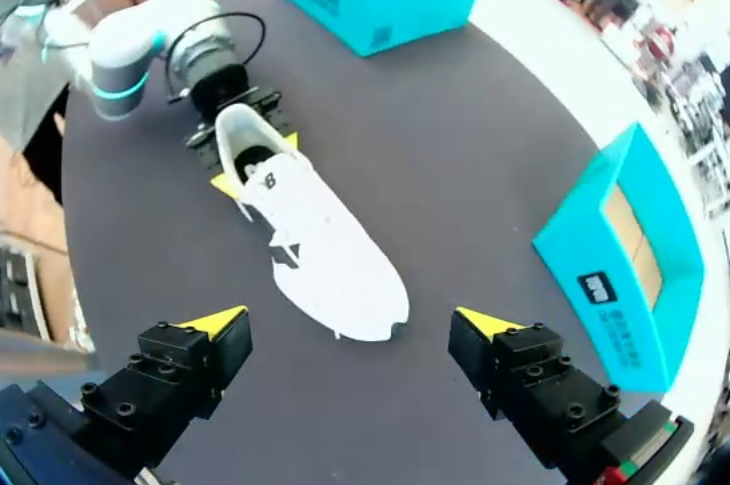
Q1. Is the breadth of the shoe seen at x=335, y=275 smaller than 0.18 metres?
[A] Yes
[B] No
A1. [A] Yes

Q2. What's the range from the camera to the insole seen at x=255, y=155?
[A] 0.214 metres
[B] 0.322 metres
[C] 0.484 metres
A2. [B] 0.322 metres

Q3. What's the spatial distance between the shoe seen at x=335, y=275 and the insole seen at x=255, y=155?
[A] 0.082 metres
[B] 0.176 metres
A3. [B] 0.176 metres

